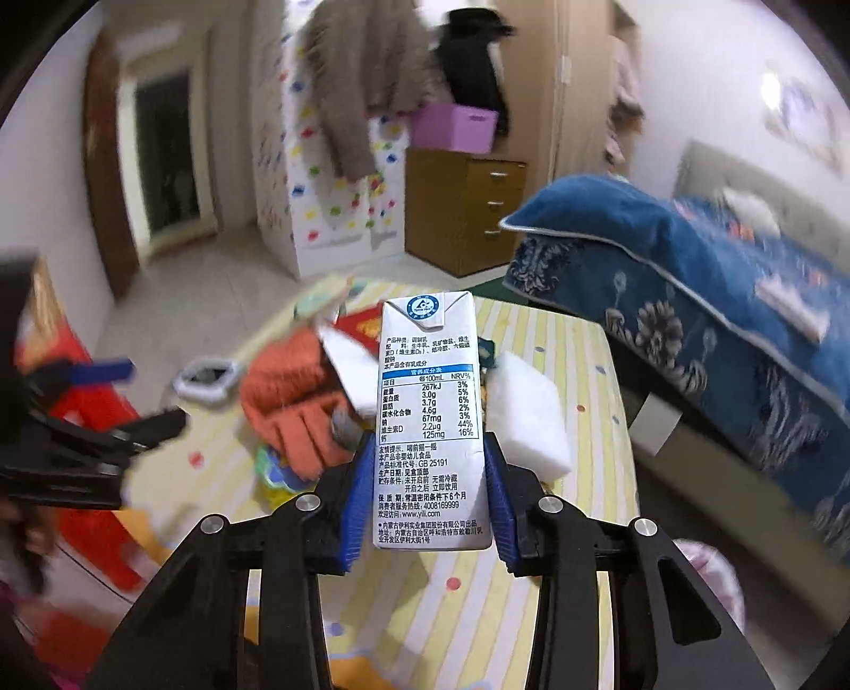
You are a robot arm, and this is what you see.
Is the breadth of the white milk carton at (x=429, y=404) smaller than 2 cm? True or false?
false
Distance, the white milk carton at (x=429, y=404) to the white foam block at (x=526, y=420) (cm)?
13.3 cm
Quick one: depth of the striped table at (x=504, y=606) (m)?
0.163 m
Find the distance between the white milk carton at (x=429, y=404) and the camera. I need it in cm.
11.8 cm
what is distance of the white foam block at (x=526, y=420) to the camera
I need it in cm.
22.8 cm
